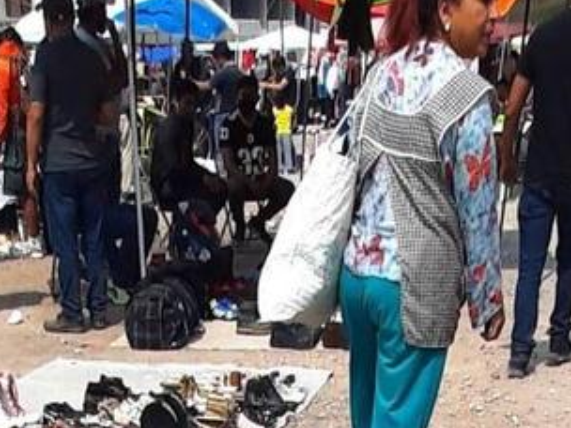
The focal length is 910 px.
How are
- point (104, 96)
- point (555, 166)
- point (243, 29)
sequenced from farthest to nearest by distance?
point (243, 29) → point (104, 96) → point (555, 166)

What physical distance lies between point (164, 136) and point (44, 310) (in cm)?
170

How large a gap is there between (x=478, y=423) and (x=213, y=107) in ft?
31.2

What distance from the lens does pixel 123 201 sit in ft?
25.1

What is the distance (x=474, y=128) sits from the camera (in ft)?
9.93

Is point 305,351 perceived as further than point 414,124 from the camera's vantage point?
Yes

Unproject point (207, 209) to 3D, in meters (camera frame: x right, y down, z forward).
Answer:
(-0.63, -0.03, 7.28)

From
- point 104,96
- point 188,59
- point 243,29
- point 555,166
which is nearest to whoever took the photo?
point 555,166

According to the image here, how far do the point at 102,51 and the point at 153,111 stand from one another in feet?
9.51

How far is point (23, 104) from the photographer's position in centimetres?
924

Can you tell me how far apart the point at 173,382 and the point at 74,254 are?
5.39ft

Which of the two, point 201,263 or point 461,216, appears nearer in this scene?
point 461,216

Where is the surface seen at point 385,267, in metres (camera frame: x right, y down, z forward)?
(0.33, 0.19, 3.11)

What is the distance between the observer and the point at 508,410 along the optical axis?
493 centimetres

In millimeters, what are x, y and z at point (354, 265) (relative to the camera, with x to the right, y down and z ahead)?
(233, 184, 3196)

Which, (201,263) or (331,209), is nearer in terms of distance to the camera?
(331,209)

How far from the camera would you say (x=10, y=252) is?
907 centimetres

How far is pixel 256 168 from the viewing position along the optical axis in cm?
818

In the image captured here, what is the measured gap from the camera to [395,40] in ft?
10.3

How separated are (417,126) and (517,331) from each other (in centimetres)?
271

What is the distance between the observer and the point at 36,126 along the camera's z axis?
6178mm

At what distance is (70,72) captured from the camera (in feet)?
20.2

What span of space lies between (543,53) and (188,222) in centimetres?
306
